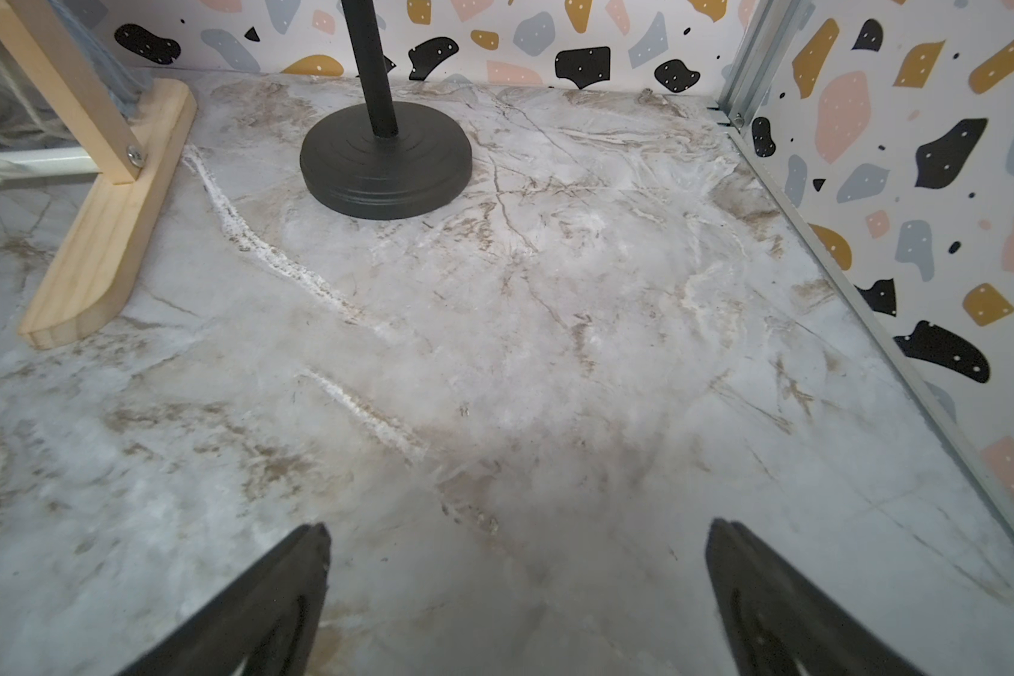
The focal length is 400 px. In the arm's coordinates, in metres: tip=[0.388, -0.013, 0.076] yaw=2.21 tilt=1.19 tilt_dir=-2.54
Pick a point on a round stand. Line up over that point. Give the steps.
Round stand: at (376, 178)
Spot straight below the gripper: (509, 590)
Error right in the image ≈ -0.086 m
Error up in the image ≈ 0.189 m
Image right, in the arm's axes = (cos(yaw), sin(yaw)) = (cos(2.21), sin(2.21)) = (-0.597, 0.803)
Image up, in the arm's axes = (-sin(yaw), cos(yaw)) = (-0.803, -0.597)
Move = error right · image right + error up · image up = -0.086 · (-0.597, 0.803) + 0.189 · (-0.803, -0.597) = (-0.100, -0.182) m
Goal = tip + move = (0.388, -0.013) + (-0.100, -0.182) = (0.288, -0.195) m
Length of the move = √((-0.100)² + (-0.182)²) = 0.208 m
Already lined up (within 0.02 m)? 0.208 ≥ 0.02, so no
